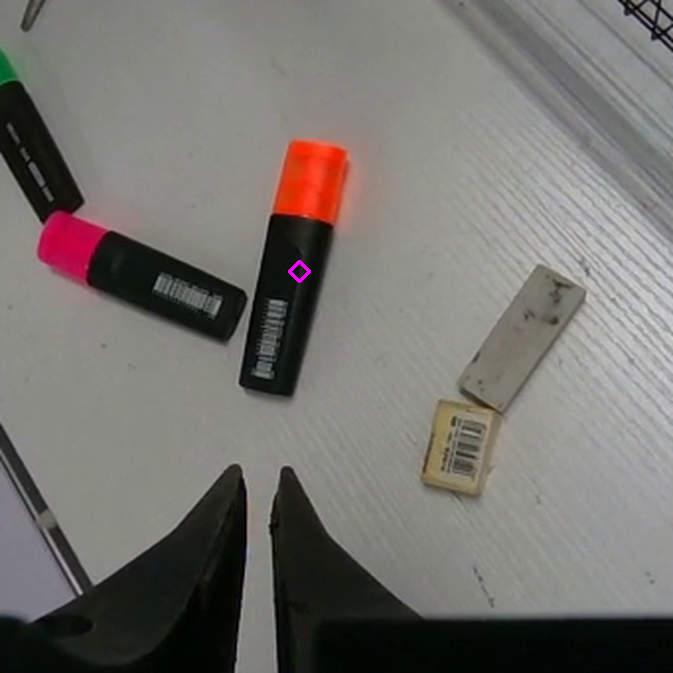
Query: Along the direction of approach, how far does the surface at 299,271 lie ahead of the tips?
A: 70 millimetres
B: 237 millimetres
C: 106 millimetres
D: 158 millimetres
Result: D
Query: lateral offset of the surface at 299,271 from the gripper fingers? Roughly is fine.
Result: Right 8 millimetres.
